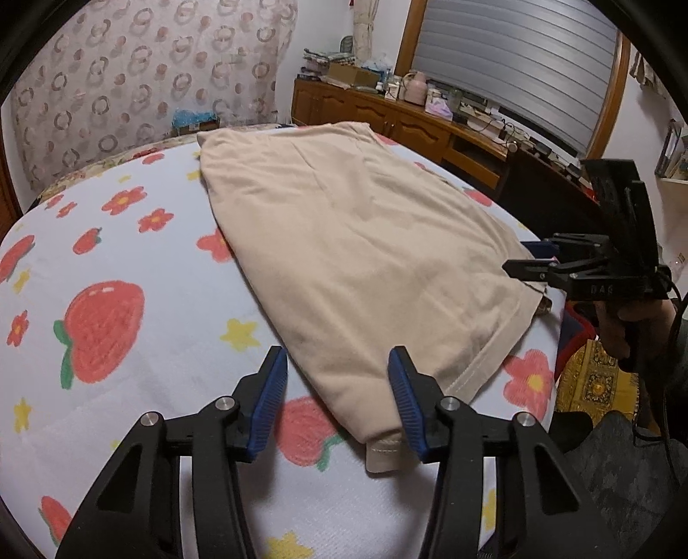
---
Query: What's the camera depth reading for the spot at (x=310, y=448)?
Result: Roughly 103 millimetres.
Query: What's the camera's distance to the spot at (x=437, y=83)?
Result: Roughly 1276 millimetres.
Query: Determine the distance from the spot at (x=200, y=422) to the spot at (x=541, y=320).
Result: Roughly 244 millimetres.
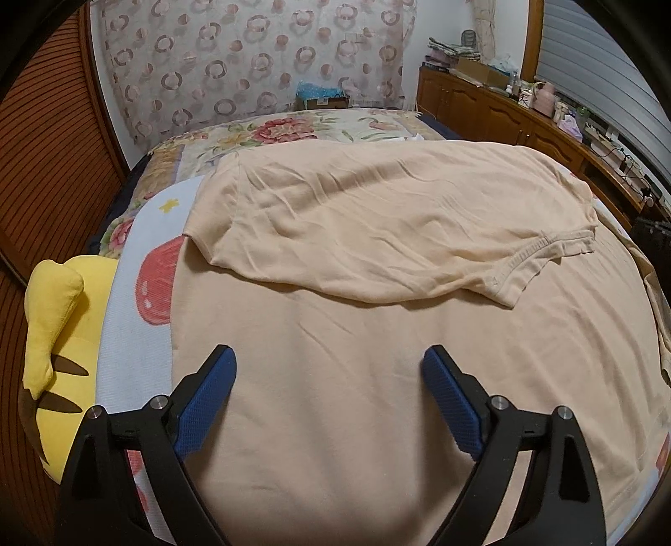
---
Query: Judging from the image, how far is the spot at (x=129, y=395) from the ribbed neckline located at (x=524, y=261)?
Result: Roughly 267 millimetres.
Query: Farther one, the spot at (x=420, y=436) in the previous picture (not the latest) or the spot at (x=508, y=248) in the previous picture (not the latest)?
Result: The spot at (x=508, y=248) in the previous picture (not the latest).
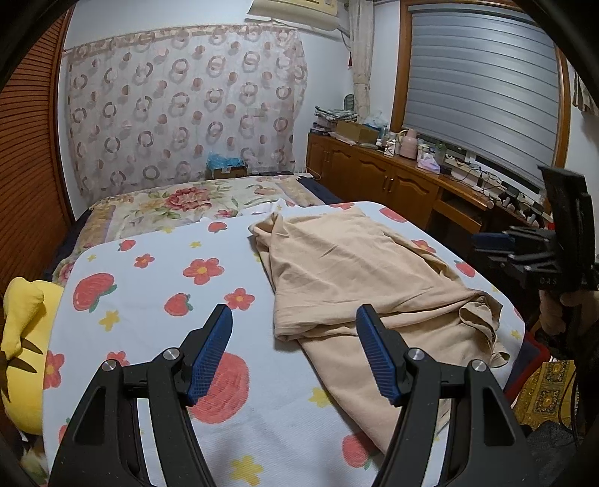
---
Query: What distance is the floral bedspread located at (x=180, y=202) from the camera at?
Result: Roughly 1055 millimetres.
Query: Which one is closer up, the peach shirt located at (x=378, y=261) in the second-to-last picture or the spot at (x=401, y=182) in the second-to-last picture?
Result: The peach shirt located at (x=378, y=261) in the second-to-last picture.
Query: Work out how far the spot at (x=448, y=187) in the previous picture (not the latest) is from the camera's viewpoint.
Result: Roughly 196 millimetres.
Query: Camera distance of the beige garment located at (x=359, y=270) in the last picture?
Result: Roughly 273 millimetres.
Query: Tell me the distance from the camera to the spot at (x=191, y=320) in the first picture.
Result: Roughly 131 millimetres.
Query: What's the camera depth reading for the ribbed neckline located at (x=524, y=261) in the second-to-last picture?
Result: Roughly 151 millimetres.
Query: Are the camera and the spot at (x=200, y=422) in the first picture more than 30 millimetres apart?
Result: Yes.
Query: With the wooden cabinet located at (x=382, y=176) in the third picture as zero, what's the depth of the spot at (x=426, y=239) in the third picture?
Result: Roughly -1047 millimetres.
